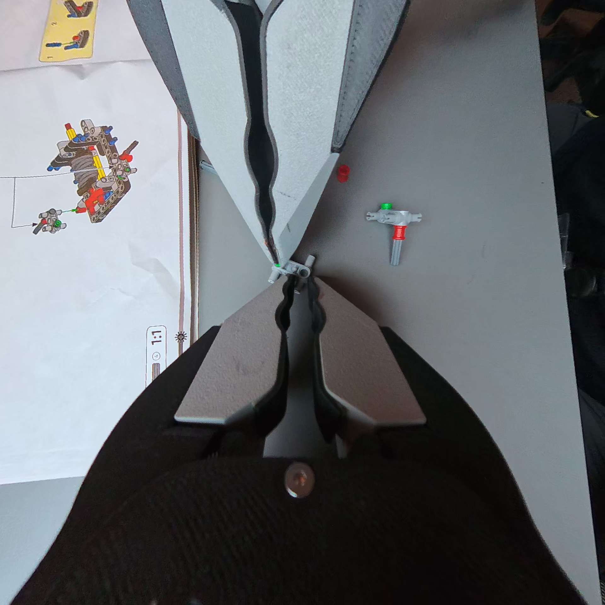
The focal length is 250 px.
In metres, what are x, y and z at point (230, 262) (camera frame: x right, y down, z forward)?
(-0.045, -0.025, 0.158)

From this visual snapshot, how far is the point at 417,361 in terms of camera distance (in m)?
0.081

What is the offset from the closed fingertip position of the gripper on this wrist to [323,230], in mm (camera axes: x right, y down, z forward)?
(14, -31, 10)

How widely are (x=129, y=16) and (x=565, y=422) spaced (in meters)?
0.406

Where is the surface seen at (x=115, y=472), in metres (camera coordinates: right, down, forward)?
(-0.040, 0.036, 0.054)

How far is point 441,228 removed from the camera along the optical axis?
16.2cm

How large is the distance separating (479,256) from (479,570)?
0.525 ft

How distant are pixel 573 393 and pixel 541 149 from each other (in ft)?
0.525

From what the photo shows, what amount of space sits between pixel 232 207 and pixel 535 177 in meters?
0.203

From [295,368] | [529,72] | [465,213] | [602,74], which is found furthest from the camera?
[602,74]

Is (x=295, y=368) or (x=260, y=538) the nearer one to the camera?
(x=260, y=538)

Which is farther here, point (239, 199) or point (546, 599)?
point (239, 199)

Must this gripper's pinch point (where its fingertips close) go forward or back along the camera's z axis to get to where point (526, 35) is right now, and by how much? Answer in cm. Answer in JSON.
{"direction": "forward", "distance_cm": 4.6}

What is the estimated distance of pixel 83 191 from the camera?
16.2 centimetres

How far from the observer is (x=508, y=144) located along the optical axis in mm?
176

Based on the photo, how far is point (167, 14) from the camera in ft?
0.265

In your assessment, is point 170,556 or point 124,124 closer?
point 170,556

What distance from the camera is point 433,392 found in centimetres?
7.1

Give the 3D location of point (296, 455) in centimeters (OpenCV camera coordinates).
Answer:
(-0.3, 8.0, 13.3)

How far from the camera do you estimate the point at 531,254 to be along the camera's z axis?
15.7 centimetres

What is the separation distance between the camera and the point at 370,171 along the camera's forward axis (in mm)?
172

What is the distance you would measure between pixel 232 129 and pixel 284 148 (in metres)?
0.022

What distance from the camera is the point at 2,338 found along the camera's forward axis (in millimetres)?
146

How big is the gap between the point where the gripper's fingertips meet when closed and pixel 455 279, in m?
0.093

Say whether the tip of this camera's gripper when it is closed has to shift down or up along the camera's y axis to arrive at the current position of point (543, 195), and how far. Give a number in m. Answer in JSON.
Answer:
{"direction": "up", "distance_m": 0.055}

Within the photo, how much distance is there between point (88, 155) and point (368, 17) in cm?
18.7

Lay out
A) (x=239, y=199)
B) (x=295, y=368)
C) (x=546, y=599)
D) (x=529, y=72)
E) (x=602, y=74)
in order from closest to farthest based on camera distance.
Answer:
(x=546, y=599), (x=239, y=199), (x=295, y=368), (x=529, y=72), (x=602, y=74)
